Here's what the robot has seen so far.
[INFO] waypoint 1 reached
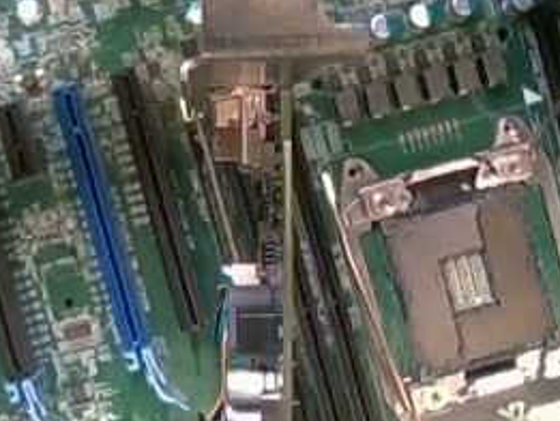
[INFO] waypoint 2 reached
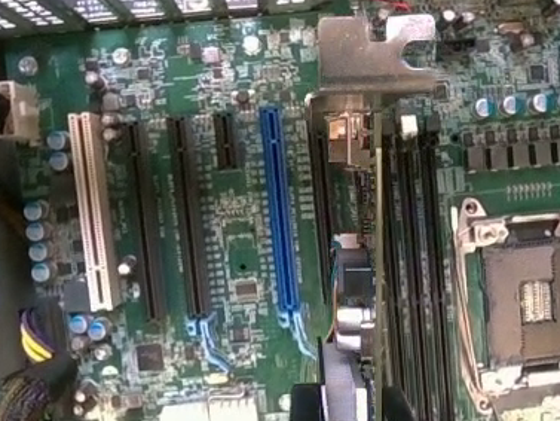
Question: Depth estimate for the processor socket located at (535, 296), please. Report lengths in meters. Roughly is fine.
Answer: ~0.27 m

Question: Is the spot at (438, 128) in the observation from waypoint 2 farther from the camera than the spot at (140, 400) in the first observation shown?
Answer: No

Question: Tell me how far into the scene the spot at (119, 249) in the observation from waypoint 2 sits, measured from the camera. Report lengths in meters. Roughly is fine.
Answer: ~0.27 m

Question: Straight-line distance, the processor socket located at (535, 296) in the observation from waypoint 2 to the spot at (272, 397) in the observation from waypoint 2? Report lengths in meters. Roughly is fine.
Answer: ~0.13 m

